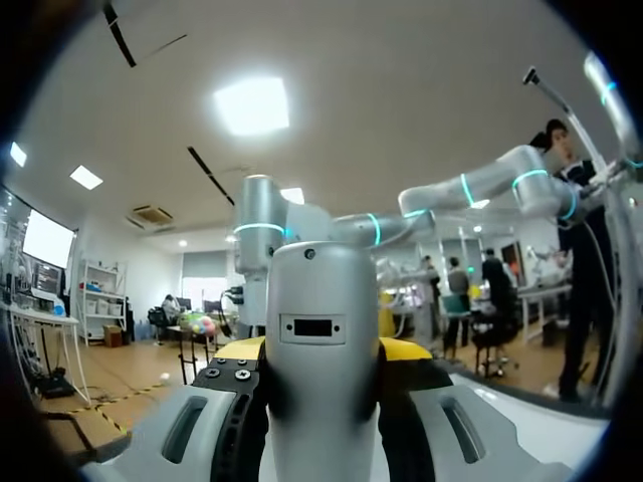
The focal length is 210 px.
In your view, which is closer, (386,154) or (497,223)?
(386,154)

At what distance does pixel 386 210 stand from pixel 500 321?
112.10 inches

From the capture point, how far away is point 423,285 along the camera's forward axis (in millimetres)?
1885

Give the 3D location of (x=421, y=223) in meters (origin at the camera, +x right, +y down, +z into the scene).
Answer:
(0.258, -0.068, 0.537)

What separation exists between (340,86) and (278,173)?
1.458 meters

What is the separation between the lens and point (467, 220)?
4104mm

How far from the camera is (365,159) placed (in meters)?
2.475

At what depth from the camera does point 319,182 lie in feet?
9.628

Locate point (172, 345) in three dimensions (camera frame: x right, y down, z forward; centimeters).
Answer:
(-327.0, 206.8, 328.6)

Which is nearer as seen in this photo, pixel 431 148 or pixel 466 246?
pixel 431 148

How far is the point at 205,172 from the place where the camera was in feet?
7.649

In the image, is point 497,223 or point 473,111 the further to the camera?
point 497,223

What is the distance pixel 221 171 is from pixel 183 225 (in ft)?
7.031

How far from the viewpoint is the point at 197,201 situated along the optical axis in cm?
294.9

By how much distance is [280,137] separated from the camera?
2025mm

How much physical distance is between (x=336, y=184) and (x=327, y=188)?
6.47 inches

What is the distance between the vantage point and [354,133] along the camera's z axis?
6.682 feet
